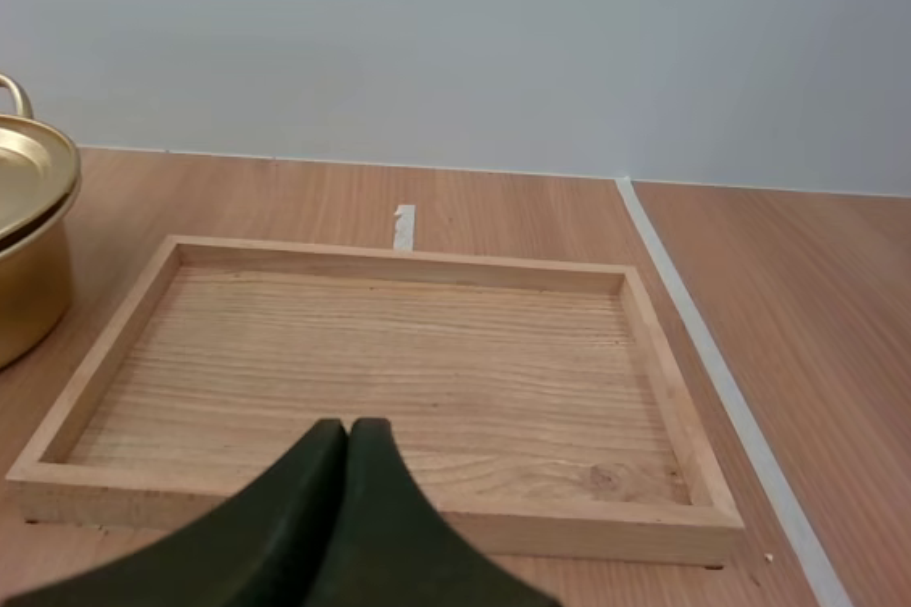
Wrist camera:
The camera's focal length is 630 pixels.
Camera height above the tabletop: 0.218 m
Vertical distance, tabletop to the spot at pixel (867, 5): 0.138 m
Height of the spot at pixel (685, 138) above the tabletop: 0.038 m
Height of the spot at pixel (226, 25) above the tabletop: 0.098 m
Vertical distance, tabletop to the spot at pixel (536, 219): 0.000 m
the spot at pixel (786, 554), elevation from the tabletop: 0.000 m
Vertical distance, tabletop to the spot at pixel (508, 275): 0.017 m
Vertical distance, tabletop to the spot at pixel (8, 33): 0.083 m
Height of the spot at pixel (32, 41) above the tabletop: 0.079 m
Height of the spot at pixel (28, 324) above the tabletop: 0.020 m
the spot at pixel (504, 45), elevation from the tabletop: 0.096 m
